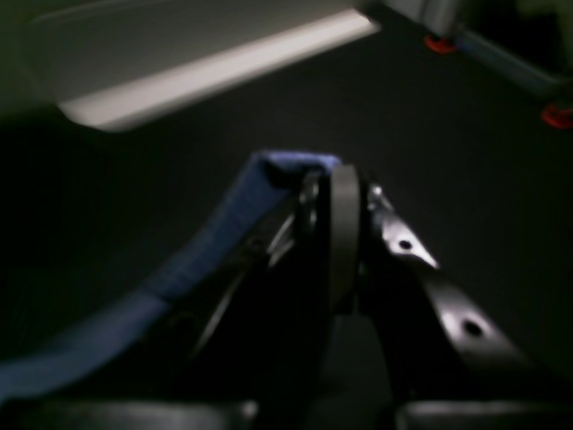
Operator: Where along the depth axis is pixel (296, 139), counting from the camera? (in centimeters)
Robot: ~38.2 centimeters
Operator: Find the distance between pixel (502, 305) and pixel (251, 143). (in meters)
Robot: ~0.291 meters
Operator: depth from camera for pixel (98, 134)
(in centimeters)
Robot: ~37.0 centimeters
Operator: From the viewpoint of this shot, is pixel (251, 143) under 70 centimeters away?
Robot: yes
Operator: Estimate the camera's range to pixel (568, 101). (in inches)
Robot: ~18.4 inches
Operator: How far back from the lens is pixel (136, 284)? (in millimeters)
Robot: ~277 millimeters
